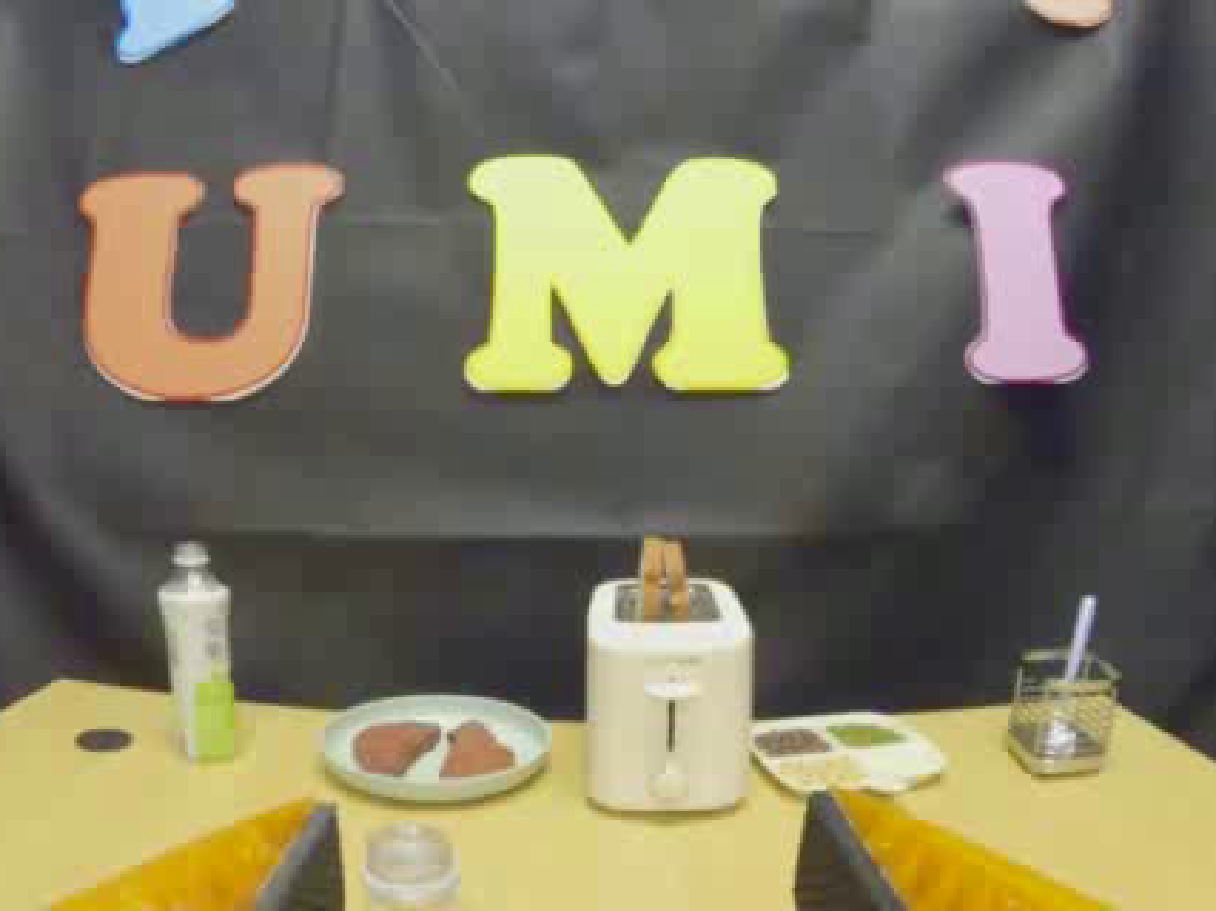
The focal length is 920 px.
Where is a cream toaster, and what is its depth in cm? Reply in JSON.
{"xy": [673, 664], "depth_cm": 62.4}
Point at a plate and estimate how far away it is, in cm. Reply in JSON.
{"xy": [445, 713], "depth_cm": 82.1}
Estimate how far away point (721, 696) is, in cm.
62.7
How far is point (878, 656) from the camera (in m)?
0.942
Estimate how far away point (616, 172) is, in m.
0.983
